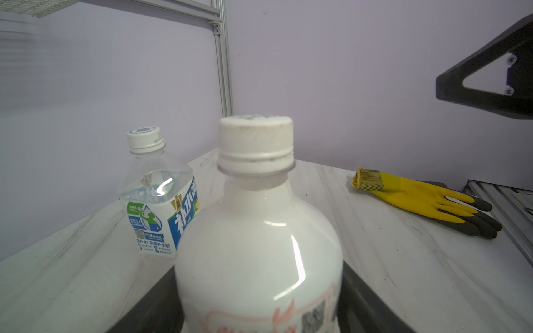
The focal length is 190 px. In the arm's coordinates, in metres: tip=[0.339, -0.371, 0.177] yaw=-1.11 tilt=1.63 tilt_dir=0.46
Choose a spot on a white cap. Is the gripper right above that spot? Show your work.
White cap: at (256, 142)
Where the gripper would land: (262, 269)
Offset right in the image ≈ -0.001 m
Offset up in the image ≈ -0.006 m, ignoring height (the point only appears above the landing spot because of the viewpoint)
Image right, in the arm's axes = (cos(yaw), sin(yaw)) = (cos(-1.11), sin(-1.11)) = (0.445, -0.896)
Image up, in the arm's axes = (-sin(yaw), cos(yaw)) = (0.896, 0.445)
Move = offset right * image right + offset up * image up = -0.001 * (0.445, -0.896) + (-0.006) * (0.896, 0.445) = (-0.006, -0.002) m
New position = tip + move = (0.339, -0.371) + (-0.006, -0.002) = (0.333, -0.373) m
Distance to move = sqrt((-0.006)^2 + (-0.002)^2) = 0.006 m
Lined up (within 0.02 m)? 0.006 < 0.02, so yes
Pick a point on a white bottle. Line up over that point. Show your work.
White bottle: at (258, 266)
Where the gripper would land: (262, 269)
Offset right in the image ≈ -0.001 m
Offset up in the image ≈ -0.024 m
Image right, in the arm's axes = (cos(yaw), sin(yaw)) = (cos(-1.11), sin(-1.11)) = (0.445, -0.896)
Image up, in the arm's axes = (-sin(yaw), cos(yaw)) = (0.896, 0.445)
Move = offset right * image right + offset up * image up = -0.001 * (0.445, -0.896) + (-0.024) * (0.896, 0.445) = (-0.022, -0.010) m
New position = tip + move = (0.339, -0.371) + (-0.022, -0.010) = (0.317, -0.381) m
Distance to move = sqrt((-0.022)^2 + (-0.010)^2) = 0.024 m
Lined up before the move (within 0.02 m)? 0.024 >= 0.02, so no
